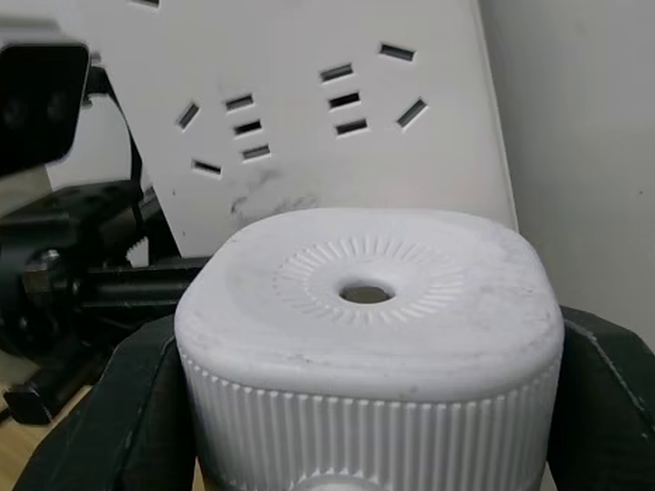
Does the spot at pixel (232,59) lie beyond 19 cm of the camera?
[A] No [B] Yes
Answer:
A
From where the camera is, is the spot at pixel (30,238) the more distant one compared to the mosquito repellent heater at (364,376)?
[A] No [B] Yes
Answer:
B
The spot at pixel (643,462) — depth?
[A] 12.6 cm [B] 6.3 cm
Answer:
B
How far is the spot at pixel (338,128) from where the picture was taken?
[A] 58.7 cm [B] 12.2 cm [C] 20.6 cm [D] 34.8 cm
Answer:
B
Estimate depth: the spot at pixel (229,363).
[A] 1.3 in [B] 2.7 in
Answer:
B
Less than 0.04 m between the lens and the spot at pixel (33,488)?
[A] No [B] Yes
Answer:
A
